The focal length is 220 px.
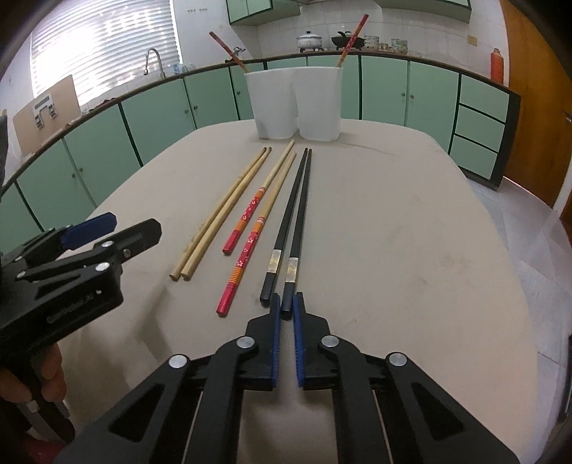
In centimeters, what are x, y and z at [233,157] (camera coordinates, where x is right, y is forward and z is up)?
(-7.8, 30.1, 12.7)

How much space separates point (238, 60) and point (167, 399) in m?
0.379

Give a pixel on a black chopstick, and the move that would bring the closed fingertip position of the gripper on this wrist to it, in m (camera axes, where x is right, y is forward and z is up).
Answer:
(294,250), offset (0.005, 0.024, 0.031)

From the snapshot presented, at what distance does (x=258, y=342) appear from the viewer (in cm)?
8.3

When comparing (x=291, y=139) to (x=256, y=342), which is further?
(x=291, y=139)

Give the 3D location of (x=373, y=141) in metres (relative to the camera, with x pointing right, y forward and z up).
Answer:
(0.140, 0.305, 0.162)

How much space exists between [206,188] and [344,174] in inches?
6.31

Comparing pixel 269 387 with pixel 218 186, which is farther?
pixel 218 186

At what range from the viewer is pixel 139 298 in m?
0.139

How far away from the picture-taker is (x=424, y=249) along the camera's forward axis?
0.473ft

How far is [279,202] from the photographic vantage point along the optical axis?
20.4 centimetres

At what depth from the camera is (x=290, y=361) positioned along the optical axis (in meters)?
0.103

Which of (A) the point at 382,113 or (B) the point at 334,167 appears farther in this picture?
(A) the point at 382,113

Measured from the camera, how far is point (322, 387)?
0.066 meters

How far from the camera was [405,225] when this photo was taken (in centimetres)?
16.4

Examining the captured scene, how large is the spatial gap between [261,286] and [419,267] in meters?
0.111

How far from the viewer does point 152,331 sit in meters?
0.118

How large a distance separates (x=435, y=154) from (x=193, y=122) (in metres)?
1.617
